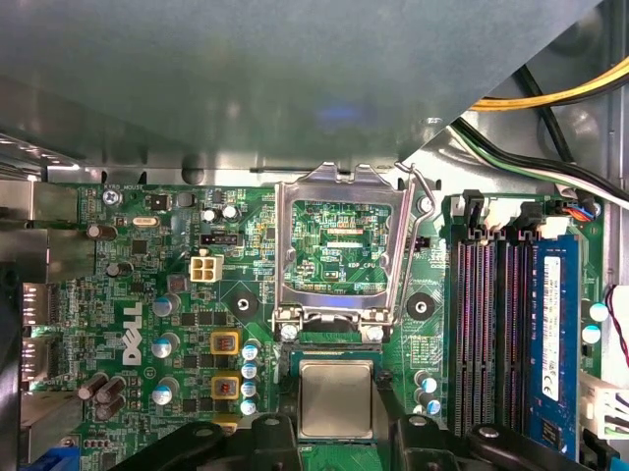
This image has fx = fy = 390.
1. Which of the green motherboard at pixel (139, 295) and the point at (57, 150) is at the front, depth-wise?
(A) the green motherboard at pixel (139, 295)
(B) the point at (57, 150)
(B)
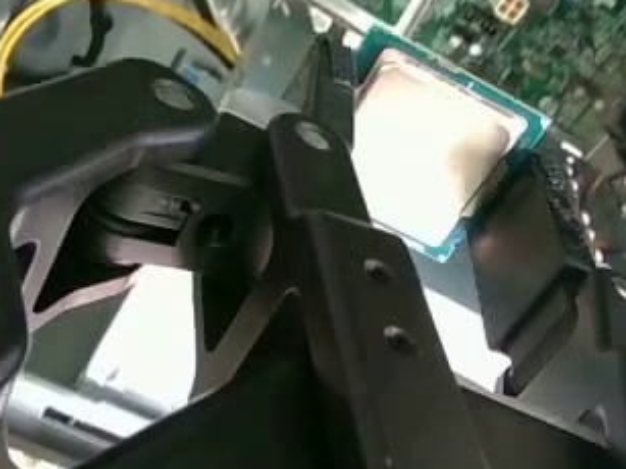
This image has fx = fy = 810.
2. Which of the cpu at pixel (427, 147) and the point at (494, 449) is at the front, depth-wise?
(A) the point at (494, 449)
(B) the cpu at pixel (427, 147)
(A)
